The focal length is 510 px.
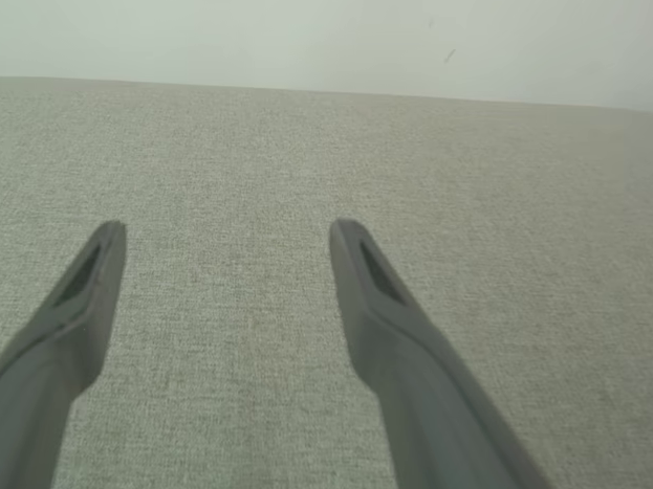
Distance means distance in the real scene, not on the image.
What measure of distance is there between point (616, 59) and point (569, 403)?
0.61 m

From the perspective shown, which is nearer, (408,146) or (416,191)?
(416,191)

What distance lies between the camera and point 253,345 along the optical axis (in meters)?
0.21

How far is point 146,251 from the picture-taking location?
243mm

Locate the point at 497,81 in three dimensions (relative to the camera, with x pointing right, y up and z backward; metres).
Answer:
(0.214, 0.209, -0.683)

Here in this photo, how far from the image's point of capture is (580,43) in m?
0.67

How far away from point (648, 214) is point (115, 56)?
550mm

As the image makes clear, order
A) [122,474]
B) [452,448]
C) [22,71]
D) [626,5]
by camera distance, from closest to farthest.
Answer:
[452,448], [122,474], [22,71], [626,5]

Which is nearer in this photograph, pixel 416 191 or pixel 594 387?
pixel 594 387

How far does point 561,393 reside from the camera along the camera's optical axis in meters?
0.23

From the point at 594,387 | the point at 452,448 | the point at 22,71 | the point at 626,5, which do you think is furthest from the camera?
the point at 626,5

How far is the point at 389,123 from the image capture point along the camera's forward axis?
1.361ft

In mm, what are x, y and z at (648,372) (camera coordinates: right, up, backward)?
(137, -55, -246)

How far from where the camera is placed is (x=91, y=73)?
22.97 inches

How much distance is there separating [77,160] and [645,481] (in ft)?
1.05

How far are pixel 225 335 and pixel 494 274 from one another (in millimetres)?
140

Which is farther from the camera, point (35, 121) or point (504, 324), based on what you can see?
point (35, 121)

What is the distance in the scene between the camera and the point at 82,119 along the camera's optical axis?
34.9 cm

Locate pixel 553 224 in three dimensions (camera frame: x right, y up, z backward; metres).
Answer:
(0.127, 0.012, -0.316)

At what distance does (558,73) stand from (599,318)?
522mm

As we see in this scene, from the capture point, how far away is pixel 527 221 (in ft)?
1.04

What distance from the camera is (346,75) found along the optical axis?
0.65 meters

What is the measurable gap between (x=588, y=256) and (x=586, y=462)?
12.3cm
